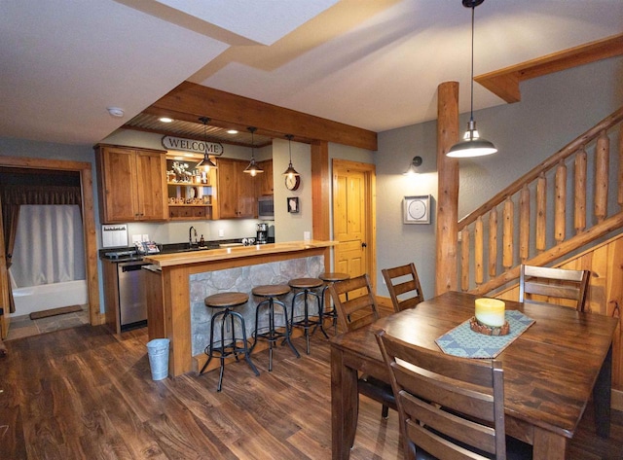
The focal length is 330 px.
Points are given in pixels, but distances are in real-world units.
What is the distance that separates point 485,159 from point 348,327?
308 cm

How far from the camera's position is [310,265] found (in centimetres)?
411

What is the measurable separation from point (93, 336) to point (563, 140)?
5745mm

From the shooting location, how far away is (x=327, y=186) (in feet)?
14.7

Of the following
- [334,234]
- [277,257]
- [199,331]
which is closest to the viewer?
[199,331]

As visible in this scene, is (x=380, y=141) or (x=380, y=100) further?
(x=380, y=141)

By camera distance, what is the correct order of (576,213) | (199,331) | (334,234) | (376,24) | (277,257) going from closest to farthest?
(376,24) < (576,213) < (199,331) < (277,257) < (334,234)

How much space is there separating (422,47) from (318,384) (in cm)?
279

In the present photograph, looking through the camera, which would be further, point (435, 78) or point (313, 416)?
point (435, 78)

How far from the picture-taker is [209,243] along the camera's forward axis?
18.9 ft

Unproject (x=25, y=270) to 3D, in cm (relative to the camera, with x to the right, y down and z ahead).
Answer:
(-449, 64, 517)

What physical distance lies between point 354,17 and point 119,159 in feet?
12.2

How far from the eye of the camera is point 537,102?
351 cm

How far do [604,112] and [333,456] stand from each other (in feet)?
12.5

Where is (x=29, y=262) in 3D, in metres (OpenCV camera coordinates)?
(-4.47, 0.51, 5.21)

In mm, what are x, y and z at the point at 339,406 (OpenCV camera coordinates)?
(147, 934, 1741)

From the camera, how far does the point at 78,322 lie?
4.58 m

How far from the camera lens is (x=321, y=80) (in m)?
2.99

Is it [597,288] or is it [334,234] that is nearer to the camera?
[597,288]

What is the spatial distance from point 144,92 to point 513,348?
2888 mm

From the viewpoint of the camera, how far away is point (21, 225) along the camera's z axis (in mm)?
5152

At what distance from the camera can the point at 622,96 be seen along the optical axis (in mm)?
3020

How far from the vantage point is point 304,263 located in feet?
13.3
